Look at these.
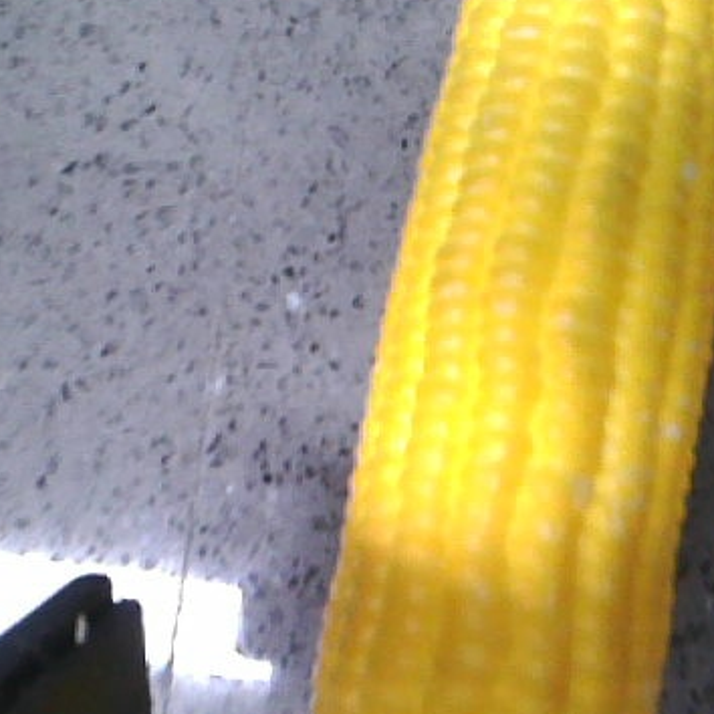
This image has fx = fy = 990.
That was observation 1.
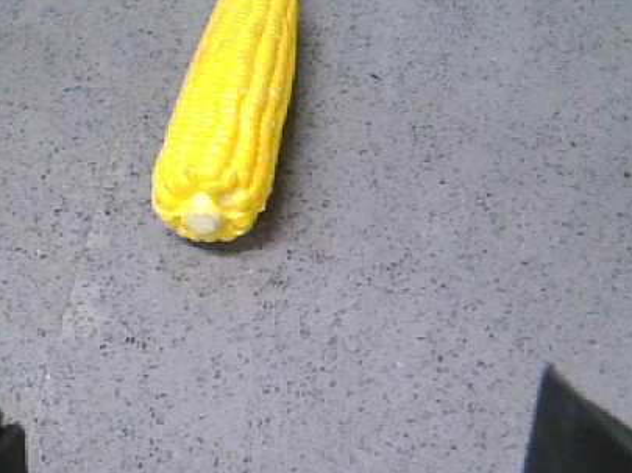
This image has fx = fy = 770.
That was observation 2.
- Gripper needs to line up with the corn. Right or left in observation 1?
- right
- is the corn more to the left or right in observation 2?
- left
